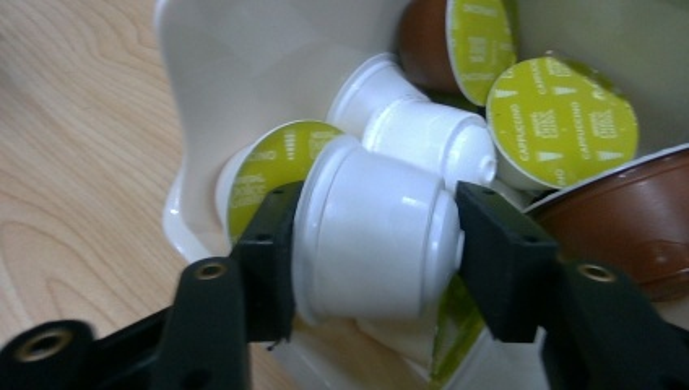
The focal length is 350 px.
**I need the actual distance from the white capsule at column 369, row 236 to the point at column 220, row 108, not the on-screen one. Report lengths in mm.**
58 mm

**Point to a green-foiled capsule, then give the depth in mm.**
column 561, row 122, 126 mm

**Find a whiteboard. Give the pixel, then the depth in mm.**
whiteboard not found

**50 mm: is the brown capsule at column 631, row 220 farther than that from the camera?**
yes

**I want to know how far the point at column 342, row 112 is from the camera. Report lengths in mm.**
142 mm

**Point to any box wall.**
column 244, row 65

